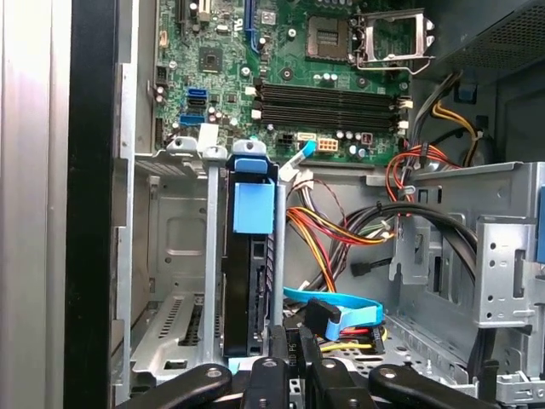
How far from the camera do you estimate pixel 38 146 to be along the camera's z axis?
1.007ft

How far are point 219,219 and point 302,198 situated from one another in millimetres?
146

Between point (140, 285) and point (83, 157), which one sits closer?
point (83, 157)

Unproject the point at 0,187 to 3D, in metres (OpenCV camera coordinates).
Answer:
(-0.247, -0.019, 0.302)

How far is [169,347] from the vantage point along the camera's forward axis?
7.97 inches

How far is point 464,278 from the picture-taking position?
250mm

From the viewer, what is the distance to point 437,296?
282 mm

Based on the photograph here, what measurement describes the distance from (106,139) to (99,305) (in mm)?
75

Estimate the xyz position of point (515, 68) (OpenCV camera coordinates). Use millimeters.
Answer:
(230, -133, 315)

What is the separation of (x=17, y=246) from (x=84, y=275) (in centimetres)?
21.8

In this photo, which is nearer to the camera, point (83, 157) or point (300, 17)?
point (83, 157)

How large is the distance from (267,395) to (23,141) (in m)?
0.332

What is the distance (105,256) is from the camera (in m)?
0.151

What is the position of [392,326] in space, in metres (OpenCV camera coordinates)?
(0.103, 0.101, 0.289)

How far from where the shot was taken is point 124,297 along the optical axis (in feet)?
0.521

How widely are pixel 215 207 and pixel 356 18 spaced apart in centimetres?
25.9

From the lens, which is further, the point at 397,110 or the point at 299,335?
the point at 397,110

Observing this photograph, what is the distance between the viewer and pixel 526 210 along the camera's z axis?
199 millimetres

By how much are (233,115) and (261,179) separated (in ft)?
0.478

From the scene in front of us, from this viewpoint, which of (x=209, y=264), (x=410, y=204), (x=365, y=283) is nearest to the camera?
(x=209, y=264)

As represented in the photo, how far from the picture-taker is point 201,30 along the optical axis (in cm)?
30.5

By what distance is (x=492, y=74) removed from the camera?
1.077 ft

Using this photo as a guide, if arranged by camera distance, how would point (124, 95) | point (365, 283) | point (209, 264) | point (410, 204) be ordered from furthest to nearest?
point (365, 283)
point (410, 204)
point (209, 264)
point (124, 95)
